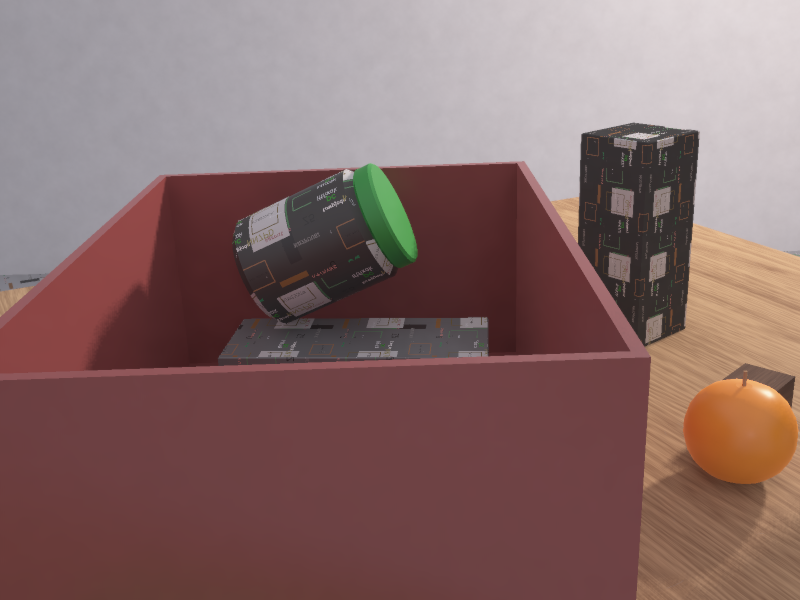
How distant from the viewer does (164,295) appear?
2.402 ft

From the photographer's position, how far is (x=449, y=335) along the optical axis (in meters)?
0.668

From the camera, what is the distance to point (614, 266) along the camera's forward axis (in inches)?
31.57

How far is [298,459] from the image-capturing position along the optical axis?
0.394 metres

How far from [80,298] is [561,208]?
0.847m

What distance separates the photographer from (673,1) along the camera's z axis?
9.871 ft

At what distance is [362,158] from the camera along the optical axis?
3204mm

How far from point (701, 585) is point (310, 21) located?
2.803 m

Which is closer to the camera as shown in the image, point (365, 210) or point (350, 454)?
point (350, 454)

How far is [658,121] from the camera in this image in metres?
3.143

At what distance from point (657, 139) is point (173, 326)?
42.7 cm

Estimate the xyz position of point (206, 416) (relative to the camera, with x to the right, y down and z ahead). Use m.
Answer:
(-0.081, 0.049, 0.387)

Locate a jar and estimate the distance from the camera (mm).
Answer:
(323, 243), 644 mm

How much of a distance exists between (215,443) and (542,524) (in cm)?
14.7

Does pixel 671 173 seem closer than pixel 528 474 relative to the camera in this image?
No

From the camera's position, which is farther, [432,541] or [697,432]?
[697,432]

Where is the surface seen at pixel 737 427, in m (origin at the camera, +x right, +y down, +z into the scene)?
(0.209, 0.079, 0.568)

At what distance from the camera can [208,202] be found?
758 millimetres
